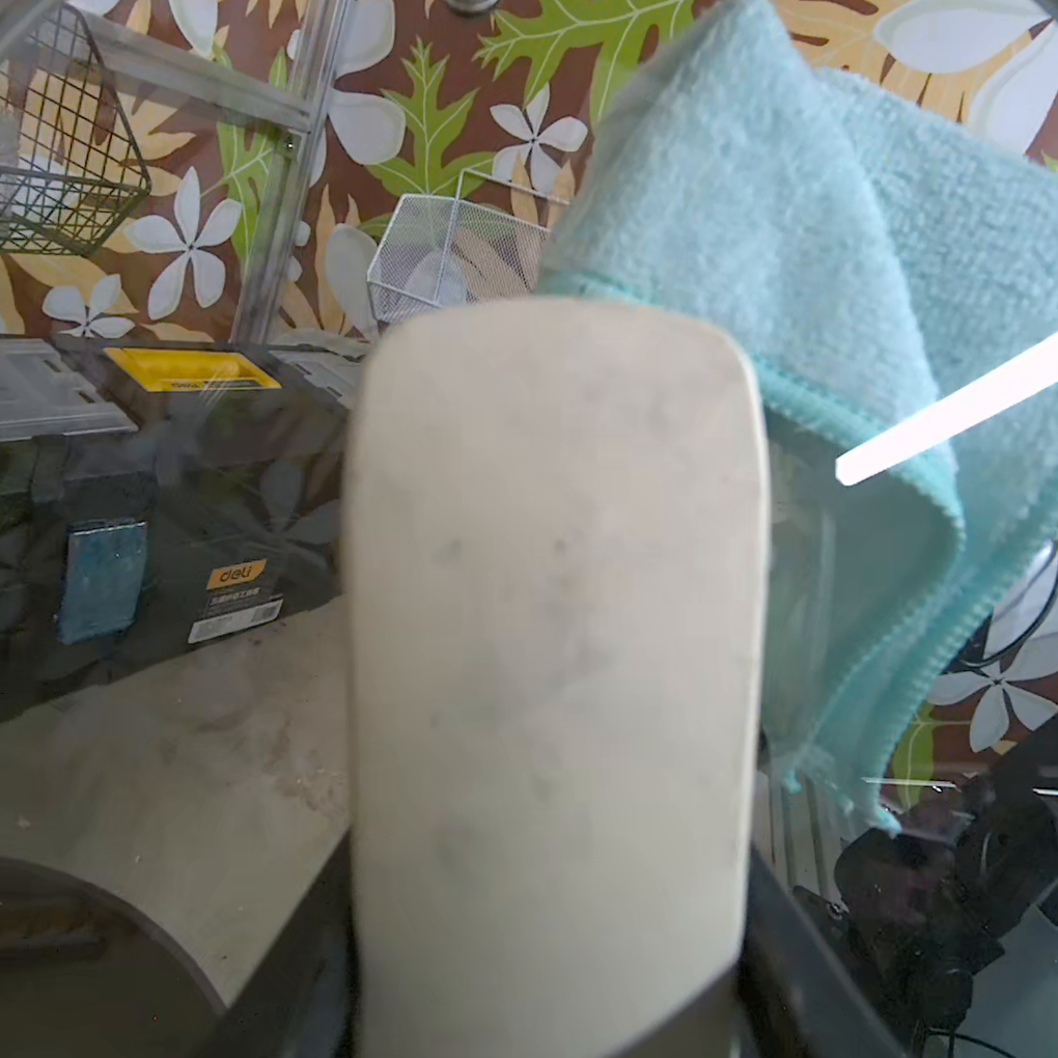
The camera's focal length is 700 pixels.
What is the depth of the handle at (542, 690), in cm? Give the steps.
Real span ≈ 3.8 cm
Edge pixels: (351, 690), (758, 690)
Apparent span = 758 - 351 = 407 px
Depth = focal length × real span / apparent span = 700 × 3.8 / 407 = 6.5 cm
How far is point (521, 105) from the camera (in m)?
0.712
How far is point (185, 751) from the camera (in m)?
0.484
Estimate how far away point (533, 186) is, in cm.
72.6
